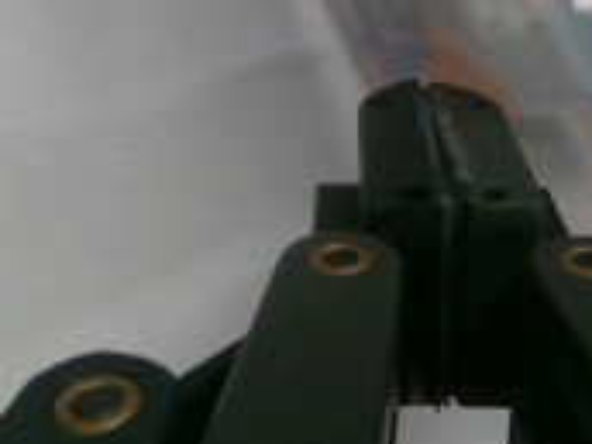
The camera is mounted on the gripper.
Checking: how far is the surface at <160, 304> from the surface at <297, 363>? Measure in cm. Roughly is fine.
8 cm.
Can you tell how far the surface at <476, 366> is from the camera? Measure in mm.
86 mm.
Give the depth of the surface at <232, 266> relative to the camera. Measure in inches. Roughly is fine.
6 in.
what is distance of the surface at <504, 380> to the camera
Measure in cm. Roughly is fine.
9 cm.
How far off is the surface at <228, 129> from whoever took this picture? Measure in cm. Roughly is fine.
16 cm.
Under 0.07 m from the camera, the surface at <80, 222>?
No.
